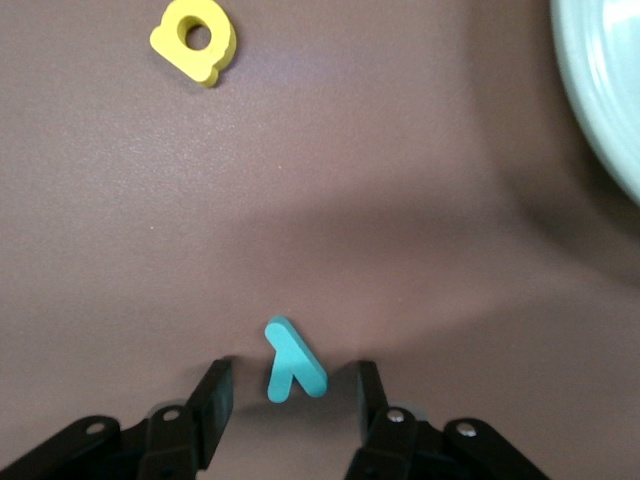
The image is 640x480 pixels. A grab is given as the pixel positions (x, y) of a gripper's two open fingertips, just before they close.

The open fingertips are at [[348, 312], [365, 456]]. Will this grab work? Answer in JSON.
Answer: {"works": false, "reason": "misses"}

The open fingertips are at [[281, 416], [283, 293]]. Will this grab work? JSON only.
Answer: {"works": true}

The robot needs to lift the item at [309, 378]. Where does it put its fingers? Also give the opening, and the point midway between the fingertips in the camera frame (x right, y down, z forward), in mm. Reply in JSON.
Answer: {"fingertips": [[242, 353], [350, 375]], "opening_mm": 44, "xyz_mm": [-10, 49, 154]}

